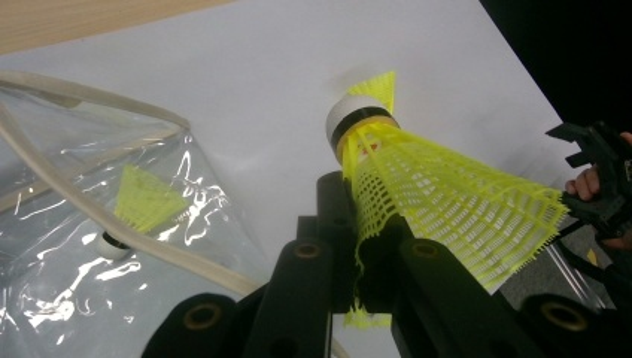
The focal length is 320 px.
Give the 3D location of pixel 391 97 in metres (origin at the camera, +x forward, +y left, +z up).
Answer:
(0.405, -0.096, 0.102)

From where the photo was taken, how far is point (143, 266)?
0.301 m

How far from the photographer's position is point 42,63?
319mm

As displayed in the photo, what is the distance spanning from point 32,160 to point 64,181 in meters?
0.016

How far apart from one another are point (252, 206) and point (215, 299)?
293 millimetres

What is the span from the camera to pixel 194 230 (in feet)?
1.059

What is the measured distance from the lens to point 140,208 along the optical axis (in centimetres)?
28.1

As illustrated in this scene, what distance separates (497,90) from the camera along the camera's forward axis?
52.9cm

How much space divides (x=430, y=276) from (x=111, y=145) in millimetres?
343

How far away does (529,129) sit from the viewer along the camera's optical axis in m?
0.530

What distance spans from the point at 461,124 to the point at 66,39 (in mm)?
506

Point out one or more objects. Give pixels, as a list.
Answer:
- yellow birdie [447, 194]

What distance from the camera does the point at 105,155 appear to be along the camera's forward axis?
1.028ft

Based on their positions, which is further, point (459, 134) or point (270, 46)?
point (459, 134)

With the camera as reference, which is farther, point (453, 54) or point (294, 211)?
point (453, 54)

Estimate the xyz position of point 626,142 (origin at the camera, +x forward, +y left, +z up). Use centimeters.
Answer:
(39.0, -38.0, 4.4)

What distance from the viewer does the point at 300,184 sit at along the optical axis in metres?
0.375

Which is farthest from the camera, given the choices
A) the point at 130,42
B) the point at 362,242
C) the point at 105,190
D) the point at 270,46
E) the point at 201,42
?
the point at 270,46
